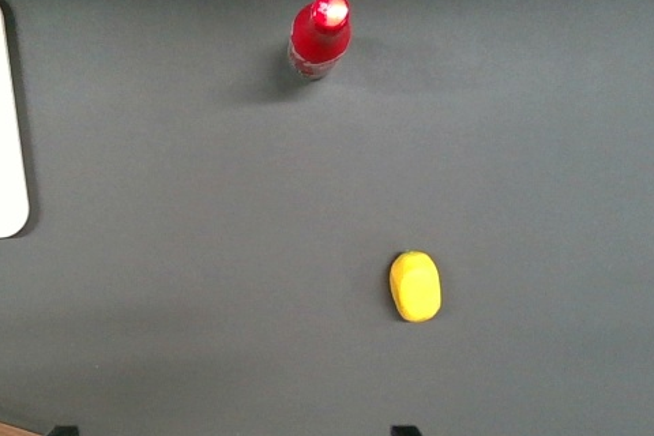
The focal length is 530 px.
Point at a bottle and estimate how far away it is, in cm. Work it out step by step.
Location: (320, 26)
Endpoints: (295, 17), (345, 51)
Size in the image = √((345 - 295)² + (51 - 17)²) = 60 px
Real size ≈ 4.9 cm
Depth = focal length · real size / size in the image = 530 · 4.9 / 60 = 43.3 cm
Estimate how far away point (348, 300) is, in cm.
60.9
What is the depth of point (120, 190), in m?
0.582
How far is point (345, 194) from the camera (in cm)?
58.5
